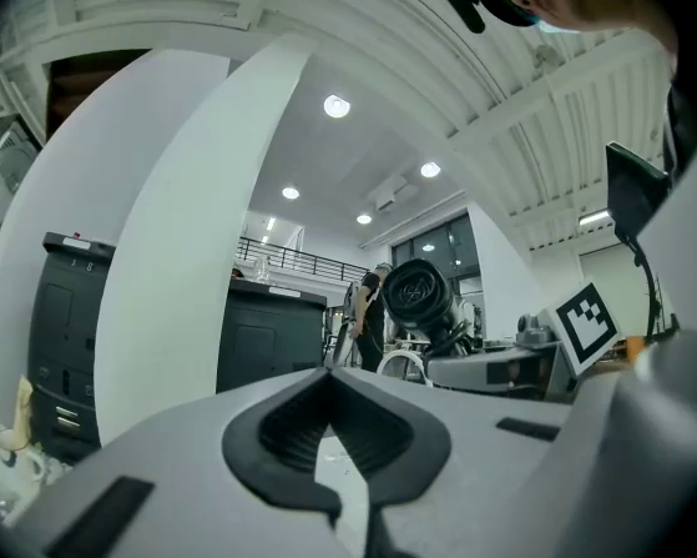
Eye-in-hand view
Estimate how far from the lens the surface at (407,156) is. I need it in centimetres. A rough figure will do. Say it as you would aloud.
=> Four hundred sixty centimetres
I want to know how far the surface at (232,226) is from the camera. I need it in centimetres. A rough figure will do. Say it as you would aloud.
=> Thirty-two centimetres
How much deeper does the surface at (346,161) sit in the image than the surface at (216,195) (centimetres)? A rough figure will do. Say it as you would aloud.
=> Four hundred fifty-seven centimetres
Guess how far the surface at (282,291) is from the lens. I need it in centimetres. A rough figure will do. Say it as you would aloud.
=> Sixty-nine centimetres
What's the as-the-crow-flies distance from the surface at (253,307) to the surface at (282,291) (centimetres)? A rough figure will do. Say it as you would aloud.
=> Thirteen centimetres
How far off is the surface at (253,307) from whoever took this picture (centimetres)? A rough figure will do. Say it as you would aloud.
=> Sixty-seven centimetres
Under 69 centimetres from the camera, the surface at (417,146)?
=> Nope
